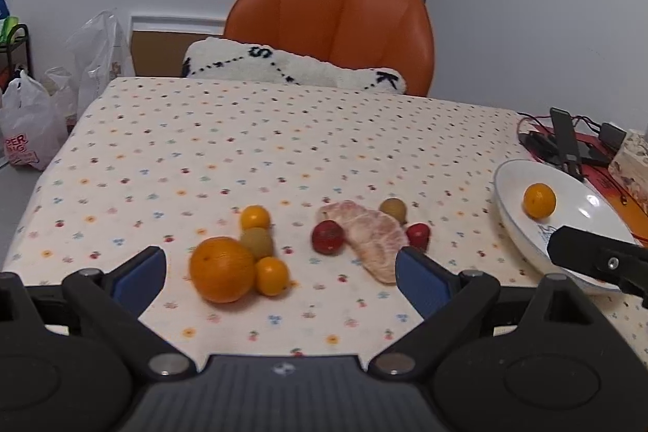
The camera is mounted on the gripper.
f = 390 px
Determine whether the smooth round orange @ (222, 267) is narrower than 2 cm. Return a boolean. false
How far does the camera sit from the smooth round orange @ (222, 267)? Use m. 0.216 m
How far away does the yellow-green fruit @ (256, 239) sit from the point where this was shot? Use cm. 25.9 cm
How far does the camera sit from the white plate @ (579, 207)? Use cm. 36.3 cm
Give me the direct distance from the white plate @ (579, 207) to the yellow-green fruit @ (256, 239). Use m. 0.390 m
